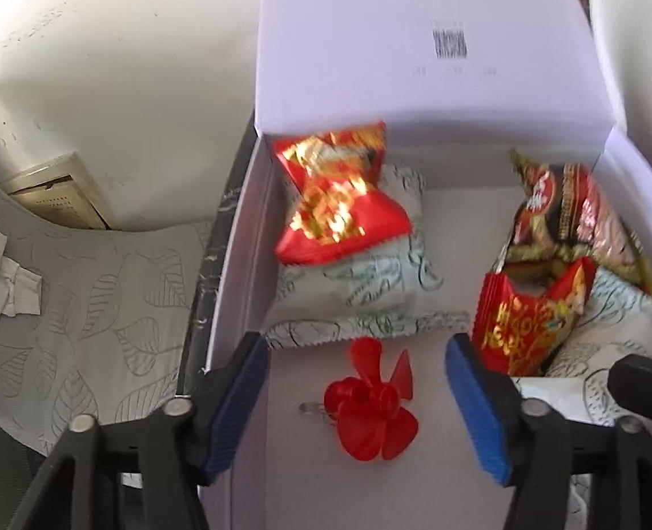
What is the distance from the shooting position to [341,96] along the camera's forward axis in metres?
0.172

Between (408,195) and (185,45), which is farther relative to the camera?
(185,45)

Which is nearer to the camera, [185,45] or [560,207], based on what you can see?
[560,207]

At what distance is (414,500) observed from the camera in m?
0.122

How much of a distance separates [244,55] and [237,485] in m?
0.464

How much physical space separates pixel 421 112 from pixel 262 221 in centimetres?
10.0

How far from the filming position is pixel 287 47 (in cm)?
17.4

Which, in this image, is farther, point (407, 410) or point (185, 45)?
point (185, 45)

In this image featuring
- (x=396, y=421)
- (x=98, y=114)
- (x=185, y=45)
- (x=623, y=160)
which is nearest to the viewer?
(x=396, y=421)

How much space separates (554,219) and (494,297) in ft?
0.173

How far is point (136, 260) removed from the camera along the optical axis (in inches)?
23.75

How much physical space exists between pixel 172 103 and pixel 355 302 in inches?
18.76

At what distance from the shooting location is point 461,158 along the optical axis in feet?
0.622

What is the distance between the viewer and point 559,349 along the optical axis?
0.410 feet

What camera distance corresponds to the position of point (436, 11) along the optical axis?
161mm

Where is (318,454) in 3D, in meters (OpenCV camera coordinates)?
(-0.005, 0.084, 0.139)

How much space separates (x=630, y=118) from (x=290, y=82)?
24.7 centimetres

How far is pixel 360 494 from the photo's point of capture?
0.128 metres

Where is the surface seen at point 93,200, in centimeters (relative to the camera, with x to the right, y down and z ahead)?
(-49.9, -12.7, 62.0)

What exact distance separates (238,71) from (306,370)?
418 mm

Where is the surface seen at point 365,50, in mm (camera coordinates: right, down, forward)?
(20, -119, 168)

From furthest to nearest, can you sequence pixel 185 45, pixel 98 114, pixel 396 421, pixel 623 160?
1. pixel 98 114
2. pixel 185 45
3. pixel 623 160
4. pixel 396 421

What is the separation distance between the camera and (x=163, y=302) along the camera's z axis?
1.798ft
